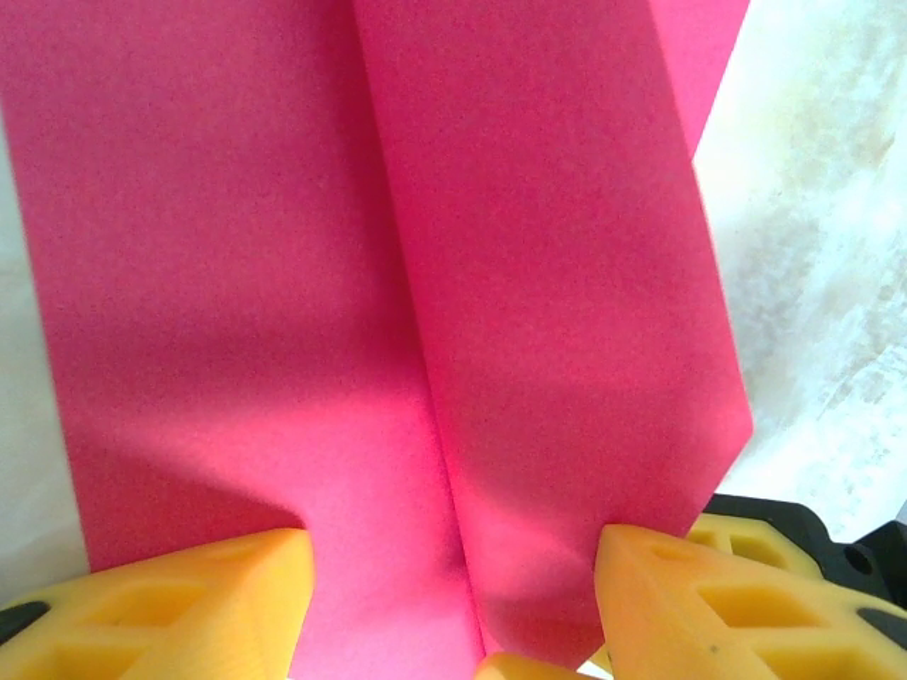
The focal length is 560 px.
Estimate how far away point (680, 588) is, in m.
0.068
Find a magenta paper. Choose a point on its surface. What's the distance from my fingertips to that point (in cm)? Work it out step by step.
Where the fingertips would meet: pixel (449, 548), depth ~ 9.4 cm
Magenta paper: pixel (553, 284), depth ~ 7.8 cm
Ahead = object depth - fingertip depth = 7.8 - 9.4 = -1.6 cm
Right of the fingertips ~ 1.4 cm
Down from the fingertips ~ -4.3 cm
Total distance = sqrt(ahead**2 + right**2 + down**2) = sqrt((-1.6)**2 + 1.4**2 + (-4.3)**2) = 4.8 cm
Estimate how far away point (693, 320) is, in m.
0.083
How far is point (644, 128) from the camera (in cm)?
7.4
